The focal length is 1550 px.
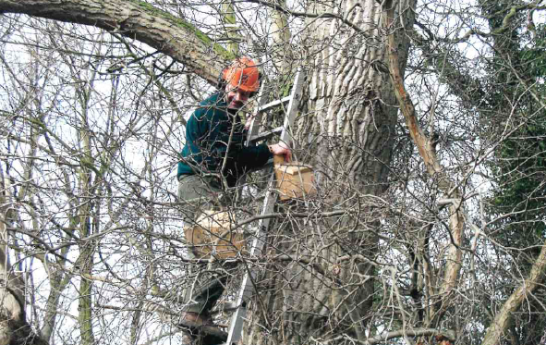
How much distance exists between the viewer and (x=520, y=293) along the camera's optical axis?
35.1 feet

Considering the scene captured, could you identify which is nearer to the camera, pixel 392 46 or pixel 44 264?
pixel 392 46

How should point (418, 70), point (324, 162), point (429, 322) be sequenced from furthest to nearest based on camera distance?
point (418, 70)
point (324, 162)
point (429, 322)

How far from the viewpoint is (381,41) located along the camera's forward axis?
1164 cm

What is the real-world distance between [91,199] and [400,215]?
2383mm

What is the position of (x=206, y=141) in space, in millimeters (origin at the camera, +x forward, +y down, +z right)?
(10784, -218, -462)

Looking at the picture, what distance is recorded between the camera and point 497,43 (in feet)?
52.9

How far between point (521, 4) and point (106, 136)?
6.40 meters

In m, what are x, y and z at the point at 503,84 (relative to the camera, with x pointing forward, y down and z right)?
(14.52, -0.82, 2.15)

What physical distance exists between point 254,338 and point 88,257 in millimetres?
1332

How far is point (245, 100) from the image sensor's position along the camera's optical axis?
38.1ft

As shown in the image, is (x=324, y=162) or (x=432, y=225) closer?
(x=432, y=225)

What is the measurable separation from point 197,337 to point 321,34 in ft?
10.0

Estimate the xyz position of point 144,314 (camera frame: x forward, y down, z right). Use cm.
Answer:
(997, 91, -82)

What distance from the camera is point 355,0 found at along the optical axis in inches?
504

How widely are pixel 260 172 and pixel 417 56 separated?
2669 millimetres

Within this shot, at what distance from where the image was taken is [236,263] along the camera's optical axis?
34.3 feet

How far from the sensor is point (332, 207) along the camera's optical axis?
9850 millimetres

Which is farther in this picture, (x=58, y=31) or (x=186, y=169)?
(x=58, y=31)

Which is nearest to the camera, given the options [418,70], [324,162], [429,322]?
[429,322]

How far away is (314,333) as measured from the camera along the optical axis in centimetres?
1062

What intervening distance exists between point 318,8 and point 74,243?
3690mm

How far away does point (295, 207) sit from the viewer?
35.7 feet
